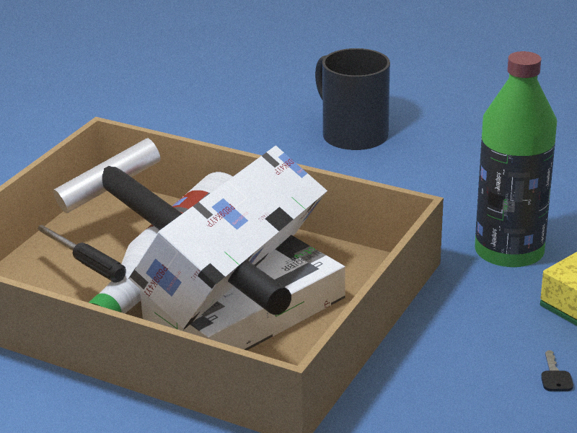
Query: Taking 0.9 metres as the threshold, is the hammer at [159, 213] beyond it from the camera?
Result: yes
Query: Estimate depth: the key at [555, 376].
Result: 1.14 metres
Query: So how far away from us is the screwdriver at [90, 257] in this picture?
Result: 1.22 metres
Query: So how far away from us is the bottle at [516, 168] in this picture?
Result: 1.24 metres
